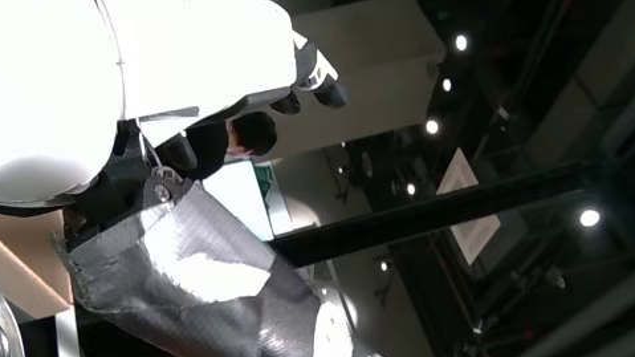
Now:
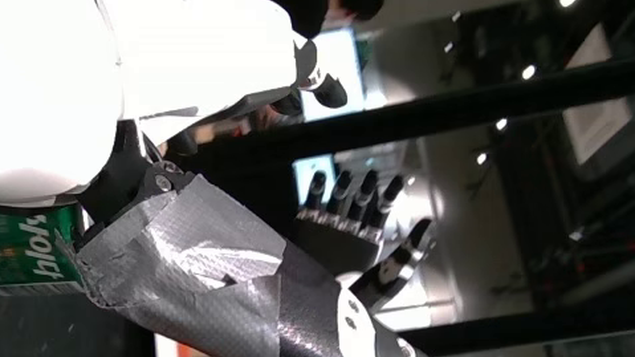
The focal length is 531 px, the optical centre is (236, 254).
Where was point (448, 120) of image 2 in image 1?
[339, 246]
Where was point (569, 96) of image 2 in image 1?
[436, 219]
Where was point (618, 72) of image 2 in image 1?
[470, 198]
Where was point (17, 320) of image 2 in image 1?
out of view
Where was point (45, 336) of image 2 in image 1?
out of view
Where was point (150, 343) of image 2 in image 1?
out of view
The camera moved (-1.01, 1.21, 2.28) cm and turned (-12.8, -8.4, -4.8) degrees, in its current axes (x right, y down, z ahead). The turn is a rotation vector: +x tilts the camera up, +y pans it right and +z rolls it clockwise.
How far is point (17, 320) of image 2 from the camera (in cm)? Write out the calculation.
Same point in image 1: out of view, so can't triangulate
Estimated depth ≈ 34.4 cm
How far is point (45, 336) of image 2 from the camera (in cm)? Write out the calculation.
Same point in image 1: out of view, so can't triangulate
Estimated depth ≈ 37.0 cm
